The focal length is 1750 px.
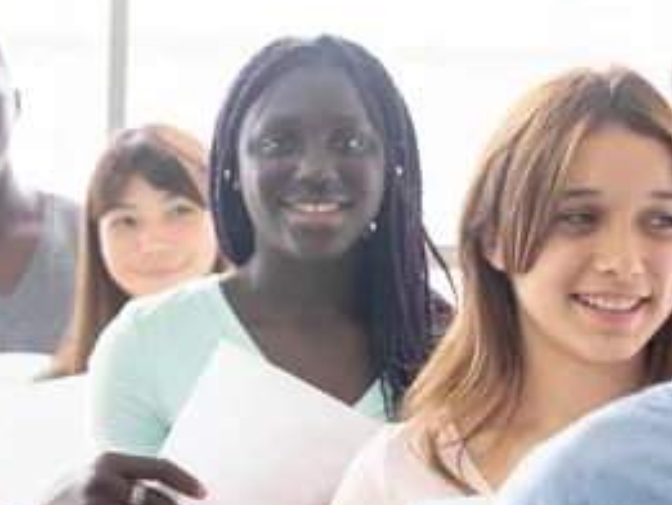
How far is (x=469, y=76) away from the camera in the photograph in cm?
358

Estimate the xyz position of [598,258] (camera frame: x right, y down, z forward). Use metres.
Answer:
(0.18, 0.00, 1.22)

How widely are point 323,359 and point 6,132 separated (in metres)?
1.22

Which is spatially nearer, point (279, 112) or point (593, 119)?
point (593, 119)

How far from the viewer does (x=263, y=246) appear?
1519mm

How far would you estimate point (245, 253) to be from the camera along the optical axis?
63.1 inches

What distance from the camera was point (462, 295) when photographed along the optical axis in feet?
4.40

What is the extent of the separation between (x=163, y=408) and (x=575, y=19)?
228 cm

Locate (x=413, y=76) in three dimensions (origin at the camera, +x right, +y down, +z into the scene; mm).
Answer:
(157, -358, 3570)

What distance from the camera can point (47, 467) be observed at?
2.04 m

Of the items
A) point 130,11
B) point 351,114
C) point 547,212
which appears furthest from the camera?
point 130,11

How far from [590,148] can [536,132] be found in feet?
0.13

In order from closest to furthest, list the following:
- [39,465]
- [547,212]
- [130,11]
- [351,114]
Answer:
[547,212] < [351,114] < [39,465] < [130,11]

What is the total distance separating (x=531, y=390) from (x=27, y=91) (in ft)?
7.73

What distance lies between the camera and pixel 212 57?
3490mm

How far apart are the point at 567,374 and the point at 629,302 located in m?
0.08

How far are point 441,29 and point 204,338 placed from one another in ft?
7.05

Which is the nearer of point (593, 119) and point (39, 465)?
point (593, 119)

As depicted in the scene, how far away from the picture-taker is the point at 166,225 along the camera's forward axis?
222cm

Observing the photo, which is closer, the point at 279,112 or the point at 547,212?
the point at 547,212

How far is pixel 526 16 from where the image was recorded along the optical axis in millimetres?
3596

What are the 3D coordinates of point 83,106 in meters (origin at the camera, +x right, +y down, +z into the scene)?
(-0.50, -0.29, 3.48)

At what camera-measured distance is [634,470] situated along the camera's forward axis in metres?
0.84
